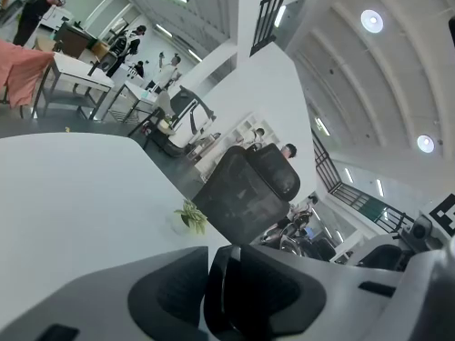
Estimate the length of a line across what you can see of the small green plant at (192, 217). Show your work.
Real span ≈ 7.4 cm
Opposite edges: (183, 207), (204, 230)
Apparent span = sqrt((204 - 183)^2 + (230 - 207)^2) = 31 px
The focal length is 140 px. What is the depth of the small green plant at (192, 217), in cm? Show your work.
Depth = focal length * real span / apparent span = 140 * 7.4 / 31 = 33.4 cm
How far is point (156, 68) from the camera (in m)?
4.655
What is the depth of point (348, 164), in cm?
555.4
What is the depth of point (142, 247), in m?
0.226
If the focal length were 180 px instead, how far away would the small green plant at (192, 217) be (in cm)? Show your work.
Depth = focal length * real span / apparent span = 180 * 7.4 / 31 = 43.0 cm
